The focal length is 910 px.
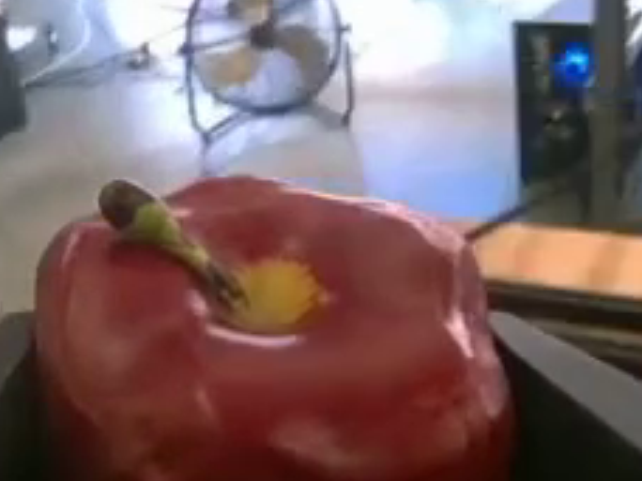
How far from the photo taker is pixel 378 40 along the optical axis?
4054 millimetres

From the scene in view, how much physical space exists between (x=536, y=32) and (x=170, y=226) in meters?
2.509

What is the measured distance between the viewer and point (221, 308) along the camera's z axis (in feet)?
0.297

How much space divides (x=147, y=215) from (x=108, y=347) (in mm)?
15

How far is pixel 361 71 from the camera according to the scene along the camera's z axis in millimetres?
3773

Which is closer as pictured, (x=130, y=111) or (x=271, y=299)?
(x=271, y=299)

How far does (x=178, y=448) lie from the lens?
8.1 cm

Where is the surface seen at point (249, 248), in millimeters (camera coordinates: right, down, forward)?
(-8, 1, 96)

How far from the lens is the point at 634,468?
76mm

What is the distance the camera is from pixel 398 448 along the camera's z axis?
0.085 m

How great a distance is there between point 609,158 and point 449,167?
2.949 ft

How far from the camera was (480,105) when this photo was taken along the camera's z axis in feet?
10.883

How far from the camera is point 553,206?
8.551ft

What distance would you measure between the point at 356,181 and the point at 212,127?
31.75 inches

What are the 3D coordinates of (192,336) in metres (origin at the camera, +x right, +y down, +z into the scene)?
(-0.012, 0.009, 0.086)

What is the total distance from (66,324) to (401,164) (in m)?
2.932

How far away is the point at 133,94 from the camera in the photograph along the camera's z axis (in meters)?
3.963

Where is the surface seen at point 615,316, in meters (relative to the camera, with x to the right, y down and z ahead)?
(0.206, 0.053, 0.690)

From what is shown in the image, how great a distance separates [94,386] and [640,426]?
0.047 meters

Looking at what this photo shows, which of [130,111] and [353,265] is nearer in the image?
[353,265]
